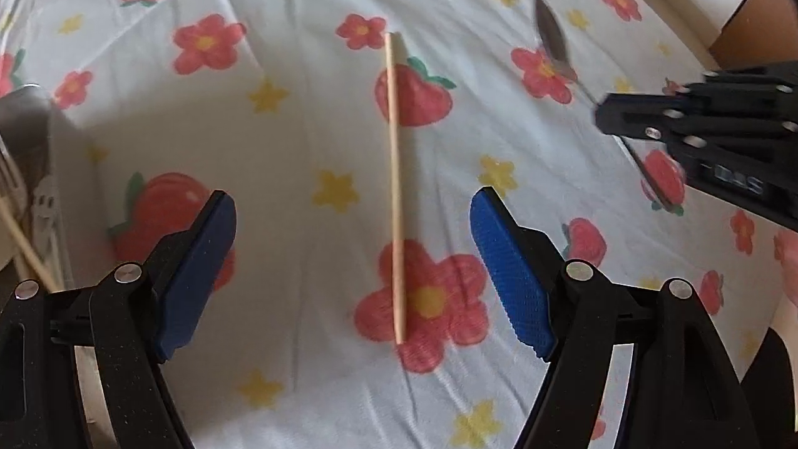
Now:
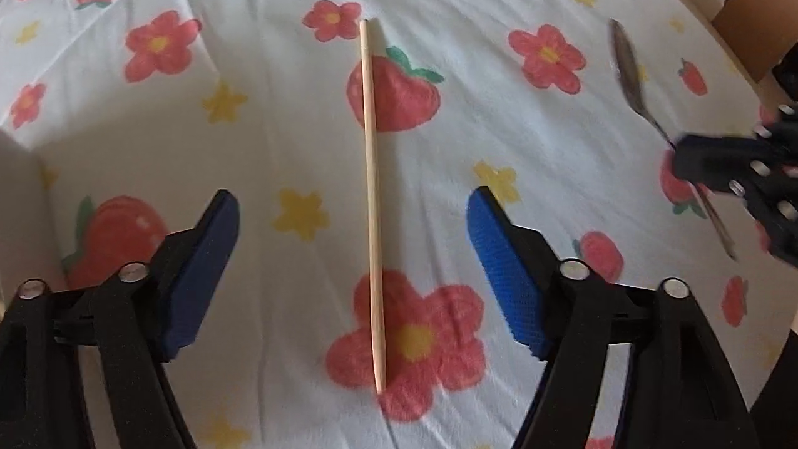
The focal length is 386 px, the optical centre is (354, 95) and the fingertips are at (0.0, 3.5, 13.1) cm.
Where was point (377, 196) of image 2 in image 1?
[399, 178]
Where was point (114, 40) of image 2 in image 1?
[161, 36]
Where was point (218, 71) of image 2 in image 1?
[262, 69]
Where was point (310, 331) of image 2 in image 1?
[341, 291]
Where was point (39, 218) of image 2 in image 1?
[86, 191]
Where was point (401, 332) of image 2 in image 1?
[418, 293]
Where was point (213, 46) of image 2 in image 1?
[256, 48]
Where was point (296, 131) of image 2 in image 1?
[332, 122]
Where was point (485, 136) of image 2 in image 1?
[490, 135]
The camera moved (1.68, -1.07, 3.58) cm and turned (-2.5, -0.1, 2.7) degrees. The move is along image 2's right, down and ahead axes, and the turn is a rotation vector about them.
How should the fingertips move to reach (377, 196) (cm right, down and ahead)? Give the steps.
In image 1: (399, 178)
Lens distortion: small
Corrected for the turn = (399, 178) rotated by (2.5, 0.1, -2.7) degrees = (403, 158)
Disparity in y = 158 - 196 = -38 px
Pixels from centre = 158 - 95 = 63 px
Depth = (focal length * move down - pixels from centre * move ahead) / disparity = (386 * (-1.07) - 63 * 3.58) / (-38) = (-413.02 - 225.54) / (-38) = -638.56 / (-38) = 16.8 cm
Right of the camera = (x - centre x) * depth / focal length = (377 - 354) * 16.8 / 386 = 1.0 cm
Down from the camera = (y - centre y) * depth / focal length = (196 - 95) * 16.8 / 386 = 4.4 cm
Offset = (right, down, depth) - fingertips = (1.0, 4.4, 16.8) - (0.0, 3.5, 13.1) = (1.0, 0.9, 3.7) cm
Would the fingertips close on that exact spot? no
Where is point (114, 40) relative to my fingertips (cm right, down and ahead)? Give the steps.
In image 1: (161, 36)
Lens distortion: too large to triangulate
Depth ≈ 21.9 cm
Right of the camera ≈ -16.0 cm
Down from the camera ≈ -3.6 cm
Offset = (right, down, depth) - fingertips = (-16.0, -3.6, 21.9) - (0.0, 3.5, 13.1) = (-16.0, -7.1, 8.8) cm
Would the fingertips close on that exact spot? no
